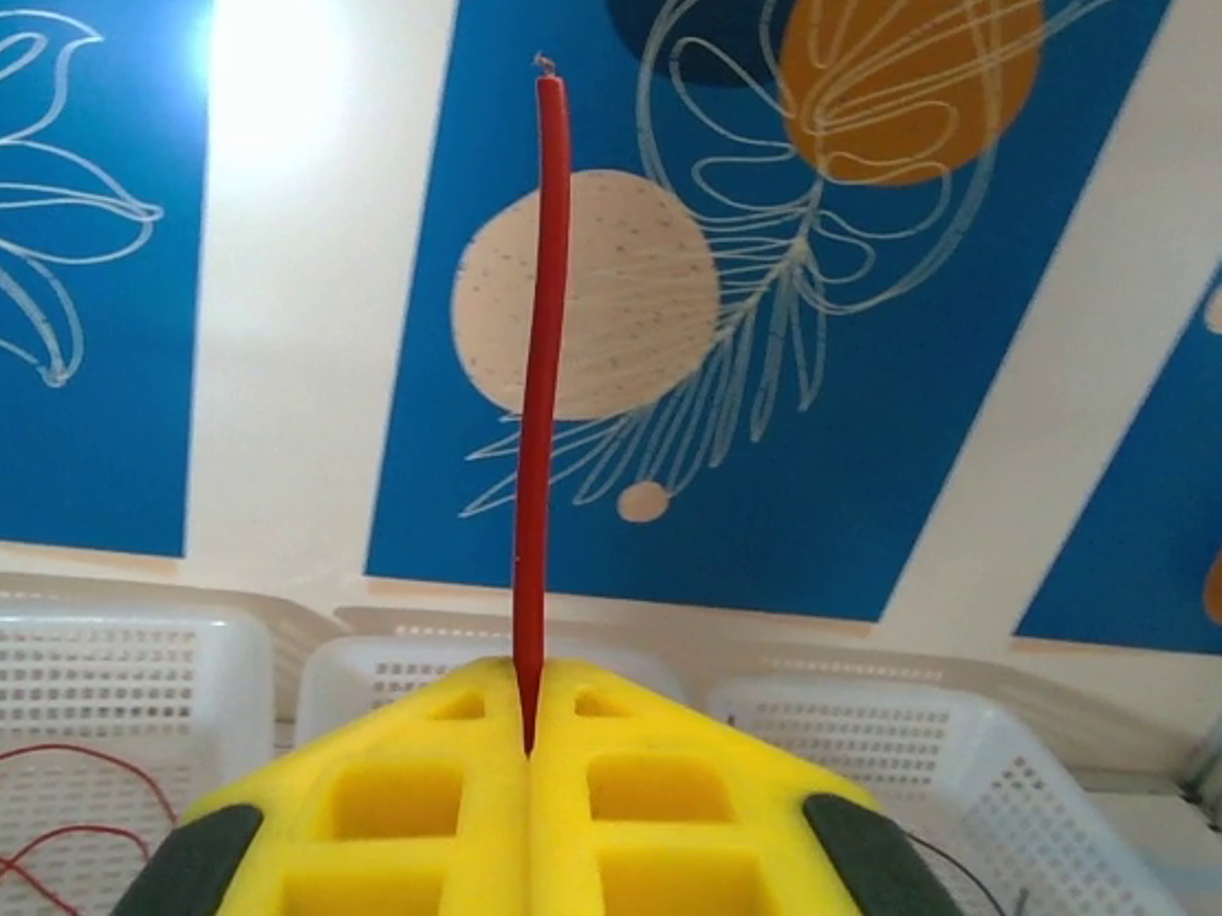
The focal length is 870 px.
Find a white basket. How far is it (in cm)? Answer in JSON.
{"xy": [950, 762], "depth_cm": 67.4}
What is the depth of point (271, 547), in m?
0.604
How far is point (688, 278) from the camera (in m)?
0.551
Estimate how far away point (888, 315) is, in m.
0.578
